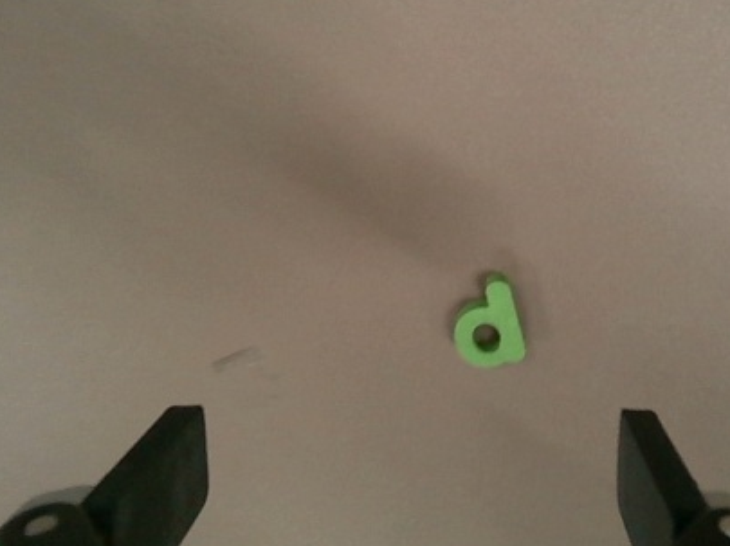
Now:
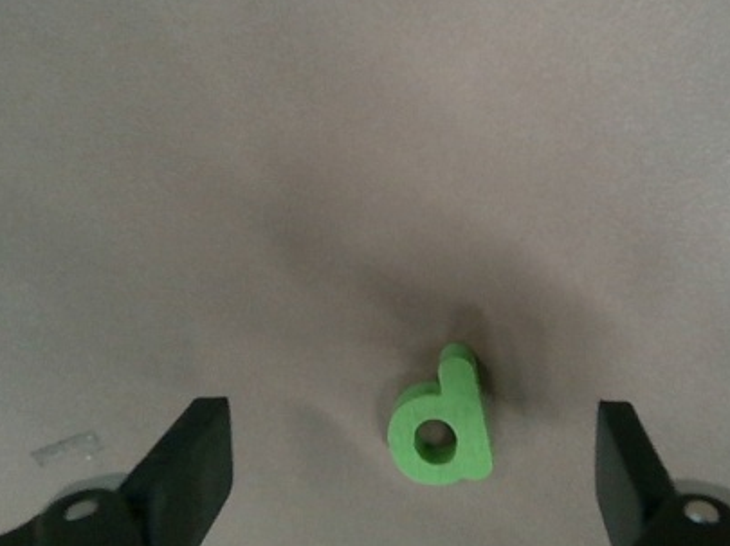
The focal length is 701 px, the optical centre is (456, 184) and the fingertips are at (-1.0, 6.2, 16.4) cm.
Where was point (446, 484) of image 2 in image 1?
[495, 366]
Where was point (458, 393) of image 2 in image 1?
[500, 305]
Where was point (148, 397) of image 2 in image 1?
[286, 317]
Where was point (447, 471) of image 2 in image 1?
[495, 357]
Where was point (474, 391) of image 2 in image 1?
[511, 303]
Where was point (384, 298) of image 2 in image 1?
[437, 240]
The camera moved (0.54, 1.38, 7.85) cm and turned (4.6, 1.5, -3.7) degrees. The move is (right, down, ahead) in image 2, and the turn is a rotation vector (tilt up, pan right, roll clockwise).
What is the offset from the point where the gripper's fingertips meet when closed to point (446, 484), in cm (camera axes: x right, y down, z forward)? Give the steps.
Same point in image 1: (495, 366)
Lens distortion: small
With the camera's turn undone = (495, 366) rotated by (-4.6, -1.5, 3.7) degrees = (463, 429)
Parallax in y = 429 - 484 = -55 px
Pixels from centre = 429 - 184 = 245 px
Depth = (focal length · move down - pixels from centre · move ahead) / parallax = (701 · 1.38 - 245 · 7.85) / (-55) = (967.38 - 1923.25) / (-55) = -955.87 / (-55) = 17.4 cm
Right of the camera = (x - centre x) · depth / focal length = (446 - 456) · 17.4 / 701 = -0.2 cm
Down from the camera = (y - centre y) · depth / focal length = (484 - 184) · 17.4 / 701 = 7.4 cm
Offset = (right, down, depth) - fingertips = (-0.2, 7.4, 17.4) - (-1.0, 6.2, 16.4) = (0.8, 1.2, 1.0) cm
Between the fingers? maybe
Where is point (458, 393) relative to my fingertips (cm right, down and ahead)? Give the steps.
Same point in image 1: (500, 305)
Lens distortion: small
With the camera's turn undone = (500, 305) rotated by (-4.6, -1.5, 3.7) degrees = (472, 366)
Parallax in y = 366 - 393 = -27 px
Pixels from centre = 366 - 184 = 182 px
Depth = (focal length · move down - pixels from centre · move ahead) / parallax = (701 · 1.38 - 182 · 7.85) / (-27) = (967.38 - 1428.7) / (-27) = -461.32 / (-27) = 17.1 cm
Right of the camera = (x - centre x) · depth / focal length = (458 - 456) · 17.1 / 701 = 0.0 cm
Down from the camera = (y - centre y) · depth / focal length = (393 - 184) · 17.1 / 701 = 5.1 cm
Offset = (right, down, depth) - fingertips = (0.0, 5.1, 17.1) - (-1.0, 6.2, 16.4) = (1.0, -1.1, 0.7) cm
Between the fingers? maybe
